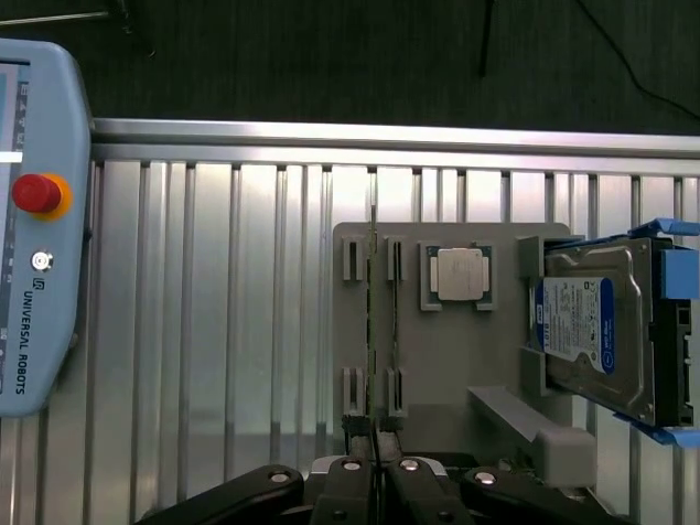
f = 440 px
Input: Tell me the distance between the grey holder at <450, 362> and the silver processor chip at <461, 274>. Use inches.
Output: 3.0 in
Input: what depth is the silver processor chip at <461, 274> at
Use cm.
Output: 36.0 cm
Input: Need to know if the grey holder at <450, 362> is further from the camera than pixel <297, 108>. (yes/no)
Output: No
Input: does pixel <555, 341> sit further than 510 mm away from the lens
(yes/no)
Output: No
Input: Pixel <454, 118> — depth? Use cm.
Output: 125.2 cm
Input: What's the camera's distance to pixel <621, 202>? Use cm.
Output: 38.8 cm
